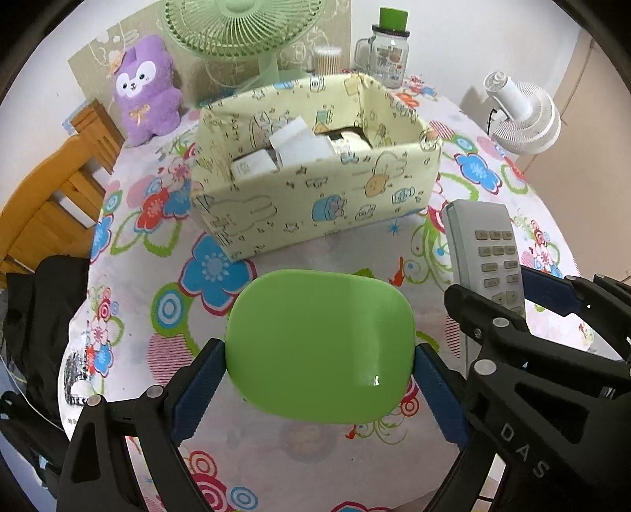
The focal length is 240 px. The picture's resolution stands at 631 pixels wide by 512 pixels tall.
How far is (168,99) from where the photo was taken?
0.947 feet

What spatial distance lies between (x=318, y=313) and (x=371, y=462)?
159 millimetres

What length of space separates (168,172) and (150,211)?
72 mm

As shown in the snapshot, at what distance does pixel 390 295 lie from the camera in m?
0.111

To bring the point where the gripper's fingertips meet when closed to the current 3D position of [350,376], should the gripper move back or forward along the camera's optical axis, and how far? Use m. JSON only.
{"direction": "back", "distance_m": 0.028}

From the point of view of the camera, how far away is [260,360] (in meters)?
0.104

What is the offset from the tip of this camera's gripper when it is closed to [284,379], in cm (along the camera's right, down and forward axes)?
(-1.5, 1.3, -2.8)

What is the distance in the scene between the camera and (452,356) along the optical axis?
189mm

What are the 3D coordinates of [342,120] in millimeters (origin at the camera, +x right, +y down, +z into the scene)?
(32, -196, 261)

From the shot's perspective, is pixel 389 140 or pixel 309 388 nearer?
pixel 309 388

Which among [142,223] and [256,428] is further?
[142,223]

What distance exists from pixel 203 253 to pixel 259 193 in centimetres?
12.0

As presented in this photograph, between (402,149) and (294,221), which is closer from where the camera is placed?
(402,149)

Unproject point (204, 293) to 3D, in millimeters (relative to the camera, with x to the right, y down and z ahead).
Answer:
(-111, 18, 219)

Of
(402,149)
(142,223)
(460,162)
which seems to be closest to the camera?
(402,149)

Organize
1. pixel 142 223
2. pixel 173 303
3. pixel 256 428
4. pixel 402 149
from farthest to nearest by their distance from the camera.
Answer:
pixel 142 223 > pixel 173 303 > pixel 256 428 > pixel 402 149

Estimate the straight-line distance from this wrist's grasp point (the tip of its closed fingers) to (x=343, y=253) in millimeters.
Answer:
117

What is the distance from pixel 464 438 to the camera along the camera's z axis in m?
0.052

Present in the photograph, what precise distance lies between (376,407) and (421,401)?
110mm

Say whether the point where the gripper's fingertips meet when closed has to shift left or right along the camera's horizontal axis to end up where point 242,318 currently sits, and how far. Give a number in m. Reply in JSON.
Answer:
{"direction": "left", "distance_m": 0.035}

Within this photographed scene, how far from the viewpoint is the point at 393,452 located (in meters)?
0.160

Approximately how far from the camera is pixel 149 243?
243 mm

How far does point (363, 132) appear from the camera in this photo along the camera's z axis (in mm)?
282

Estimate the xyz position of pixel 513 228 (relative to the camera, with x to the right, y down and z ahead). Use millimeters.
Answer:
(261, -62, 240)

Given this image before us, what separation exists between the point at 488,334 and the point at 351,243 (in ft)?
0.573

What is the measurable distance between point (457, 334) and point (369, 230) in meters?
0.136

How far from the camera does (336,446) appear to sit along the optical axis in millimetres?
166
